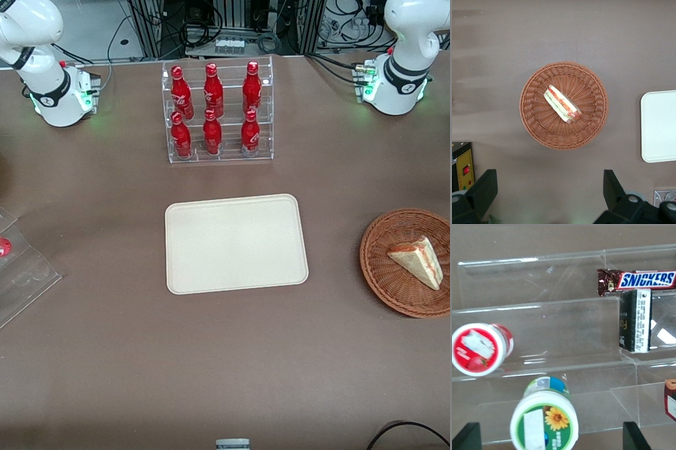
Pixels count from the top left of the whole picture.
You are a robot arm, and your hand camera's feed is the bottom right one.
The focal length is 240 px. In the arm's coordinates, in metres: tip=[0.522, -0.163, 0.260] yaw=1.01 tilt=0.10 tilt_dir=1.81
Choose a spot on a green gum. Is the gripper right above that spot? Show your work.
Green gum: at (543, 424)
Going straight down, the gripper lands at: (552, 405)
Error right in the picture ≈ -0.008 m
Error up in the picture ≈ -0.014 m
Picture right, in the arm's axes = (cos(yaw), sin(yaw)) = (cos(1.01), sin(1.01)) = (0.532, 0.847)
Picture up, in the arm's axes = (-sin(yaw), cos(yaw)) = (-0.847, 0.532)
Move = error right × picture right + error up × picture up = -0.008 × (0.532, 0.847) + (-0.014) × (-0.847, 0.532) = (0.008, -0.014) m
Target = tip + move = (0.522, -0.163) + (0.008, -0.014) = (0.530, -0.177) m
Length of the move = √(0.008² + (-0.014)²) = 0.016 m
Lined up (within 0.02 m)? 0.016 < 0.02, so yes
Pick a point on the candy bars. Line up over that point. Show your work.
Candy bars: at (641, 280)
Going straight down, the gripper lands at: (552, 405)
Error right in the picture ≈ 0.141 m
Error up in the picture ≈ 0.131 m
Picture right, in the arm's axes = (cos(yaw), sin(yaw)) = (cos(1.01), sin(1.01)) = (0.532, 0.847)
Picture up, in the arm's axes = (-sin(yaw), cos(yaw)) = (-0.847, 0.532)
Move = error right × picture right + error up × picture up = 0.141 × (0.532, 0.847) + 0.131 × (-0.847, 0.532) = (-0.036, 0.189) m
Target = tip + move = (0.522, -0.163) + (-0.036, 0.189) = (0.486, 0.026) m
Length of the move = √((-0.036)² + 0.189²) = 0.192 m
Lined up already (within 0.02 m)? 0.192 ≥ 0.02, so no
